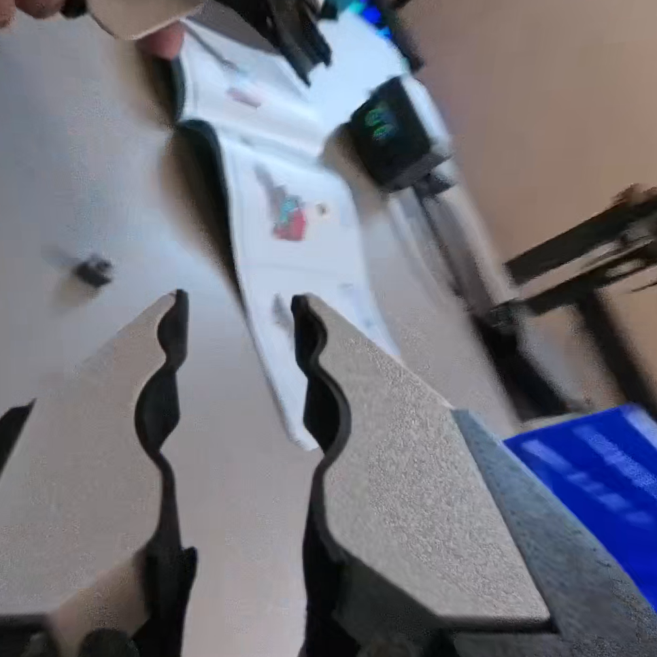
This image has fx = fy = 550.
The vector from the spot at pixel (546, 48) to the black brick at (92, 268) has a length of 3.01 m.
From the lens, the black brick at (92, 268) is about 0.20 m away.
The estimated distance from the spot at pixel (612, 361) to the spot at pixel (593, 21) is 1.54 m.
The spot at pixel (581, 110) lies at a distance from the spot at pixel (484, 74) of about 0.51 m.
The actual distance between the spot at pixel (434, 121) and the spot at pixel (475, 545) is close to 0.47 m.
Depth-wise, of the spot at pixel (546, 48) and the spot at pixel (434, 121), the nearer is the spot at pixel (434, 121).
